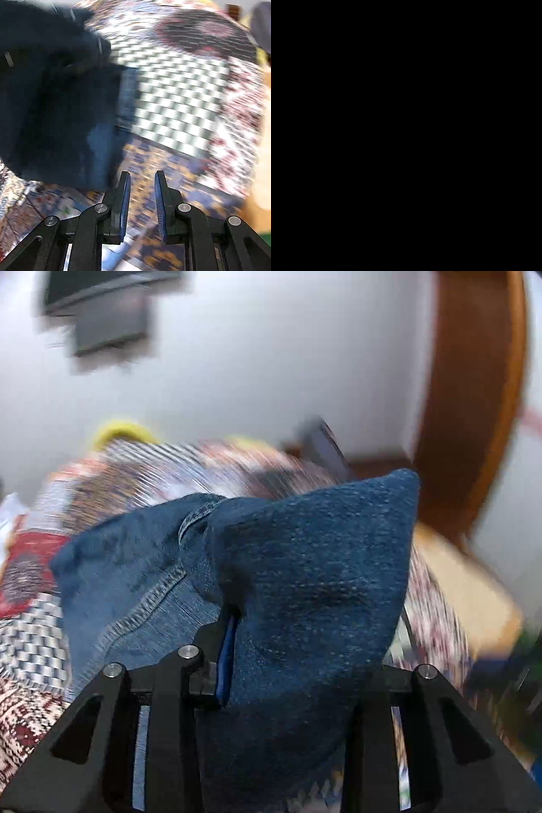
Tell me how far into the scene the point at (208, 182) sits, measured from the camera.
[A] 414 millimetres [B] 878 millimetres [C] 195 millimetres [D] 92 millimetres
C

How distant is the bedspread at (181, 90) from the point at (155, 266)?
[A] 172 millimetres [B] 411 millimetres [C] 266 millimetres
C

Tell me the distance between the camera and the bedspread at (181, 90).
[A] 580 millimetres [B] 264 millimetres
B

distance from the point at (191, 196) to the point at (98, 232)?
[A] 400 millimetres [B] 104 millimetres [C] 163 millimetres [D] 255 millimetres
C

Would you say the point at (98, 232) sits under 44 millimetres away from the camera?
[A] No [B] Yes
A

